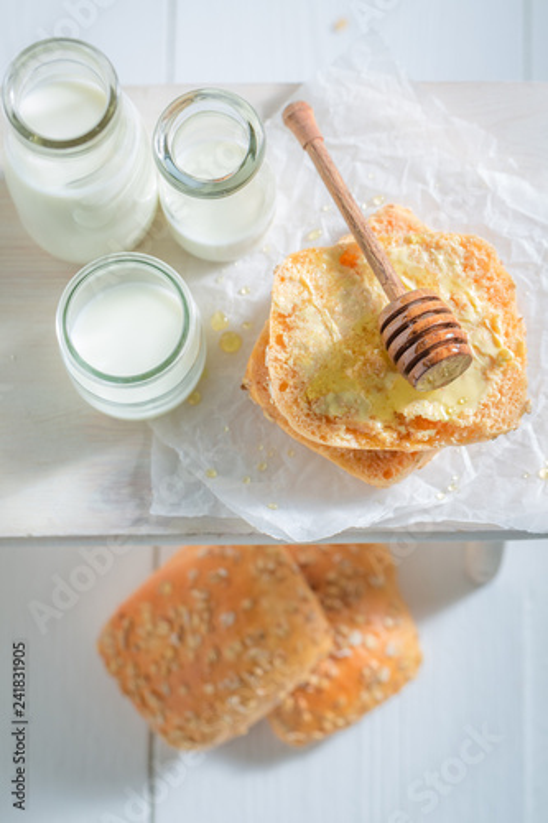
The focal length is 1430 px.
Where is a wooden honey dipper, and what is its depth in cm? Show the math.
Position in the image: (405, 311)
Opposite edges: (290, 104), (448, 381)
Apparent size = √((448 − 290)² + (381 − 104)²) = 319 px
Physical size ≈ 15.3 cm
Distance = focal length × physical size / apparent size = 1430 × 15.3 / 319 = 68.6 cm
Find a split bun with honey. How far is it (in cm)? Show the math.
Position in the image: (356, 364)
Opposite edges: (244, 384), (520, 321)
Apparent size = √((520 − 244)² + (384 − 321)²) = 283 px
Physical size ≈ 14.1 cm
Distance = focal length × physical size / apparent size = 1430 × 14.1 / 283 = 71.2 cm
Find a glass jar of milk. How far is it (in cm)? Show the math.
Position in the image: (214, 173)
Opposite edges: (201, 89), (227, 260)
Apparent size = √((227 − 201)² + (260 − 89)²) = 173 px
Physical size ≈ 8.8 cm
Distance = focal length × physical size / apparent size = 1430 × 8.8 / 173 = 72.7 cm
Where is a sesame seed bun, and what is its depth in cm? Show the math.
Position in the image: (214, 641)
Opposite edges: (125, 693), (308, 586)
Apparent size = √((308 − 125)² + (693 − 586)²) = 212 px
Physical size ≈ 12.2 cm
Distance = focal length × physical size / apparent size = 1430 × 12.2 / 212 = 82.3 cm
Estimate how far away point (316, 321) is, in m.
0.714
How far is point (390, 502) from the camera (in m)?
0.738
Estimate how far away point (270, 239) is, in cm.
76.9
